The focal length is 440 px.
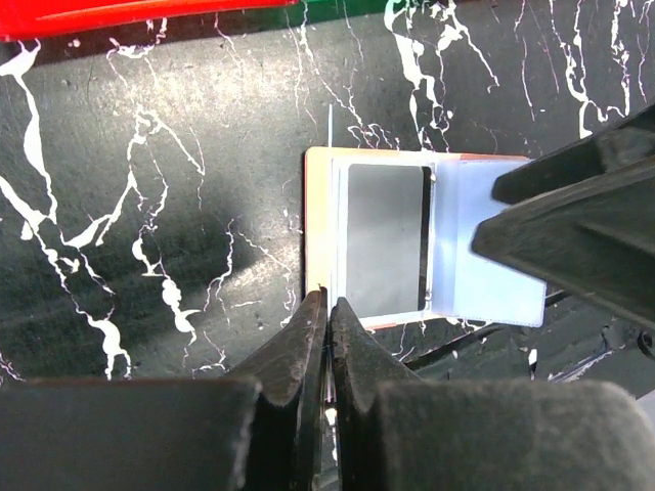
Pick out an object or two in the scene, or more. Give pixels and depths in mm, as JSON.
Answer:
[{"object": "grey card", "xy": [382, 237], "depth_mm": 248}, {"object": "card holder", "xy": [318, 224], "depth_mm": 237}]

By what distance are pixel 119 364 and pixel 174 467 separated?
0.682 ft

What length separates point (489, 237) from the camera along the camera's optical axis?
6.22 inches

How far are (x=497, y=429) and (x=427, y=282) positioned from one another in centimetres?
23.9

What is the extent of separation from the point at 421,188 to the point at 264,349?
0.592ft

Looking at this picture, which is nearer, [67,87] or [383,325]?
[67,87]

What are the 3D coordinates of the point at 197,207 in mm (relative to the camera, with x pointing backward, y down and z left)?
(-218, -19, 64)

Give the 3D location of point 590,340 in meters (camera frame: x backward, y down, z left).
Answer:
(-0.356, 0.078, -0.216)

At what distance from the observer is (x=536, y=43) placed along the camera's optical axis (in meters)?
0.290

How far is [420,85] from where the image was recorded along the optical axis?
25.9 centimetres

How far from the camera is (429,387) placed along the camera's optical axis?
0.033m

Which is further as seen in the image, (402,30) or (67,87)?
(402,30)

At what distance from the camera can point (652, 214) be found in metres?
0.134

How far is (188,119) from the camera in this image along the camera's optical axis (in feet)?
0.692

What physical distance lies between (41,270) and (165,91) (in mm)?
97

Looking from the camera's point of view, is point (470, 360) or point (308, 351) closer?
point (308, 351)

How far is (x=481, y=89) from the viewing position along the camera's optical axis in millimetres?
277

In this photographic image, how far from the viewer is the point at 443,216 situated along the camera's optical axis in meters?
0.262
